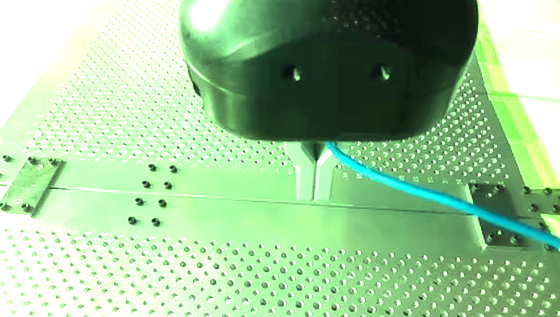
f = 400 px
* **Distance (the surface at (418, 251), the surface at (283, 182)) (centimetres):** 20
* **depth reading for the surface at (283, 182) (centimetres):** 56
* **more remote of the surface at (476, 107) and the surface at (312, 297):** surface at (476, 107)
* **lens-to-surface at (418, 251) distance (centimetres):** 50
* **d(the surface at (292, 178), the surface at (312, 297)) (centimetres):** 18
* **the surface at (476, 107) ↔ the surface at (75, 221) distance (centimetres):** 63
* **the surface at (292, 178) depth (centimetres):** 57
